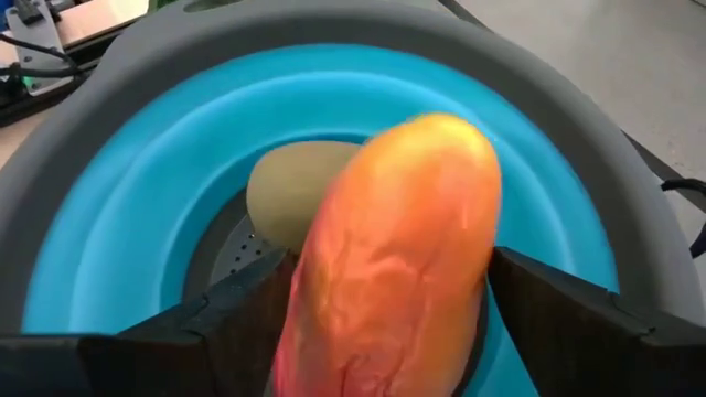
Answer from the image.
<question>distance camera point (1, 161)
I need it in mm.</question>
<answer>397 millimetres</answer>
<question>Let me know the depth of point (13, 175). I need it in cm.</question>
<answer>10.9 centimetres</answer>
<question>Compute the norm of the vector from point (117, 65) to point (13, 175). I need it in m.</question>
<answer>0.051 metres</answer>
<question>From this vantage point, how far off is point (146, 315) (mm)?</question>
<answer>133 millimetres</answer>
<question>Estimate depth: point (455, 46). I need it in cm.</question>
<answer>14.1 centimetres</answer>
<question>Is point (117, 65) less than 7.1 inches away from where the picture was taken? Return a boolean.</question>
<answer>true</answer>
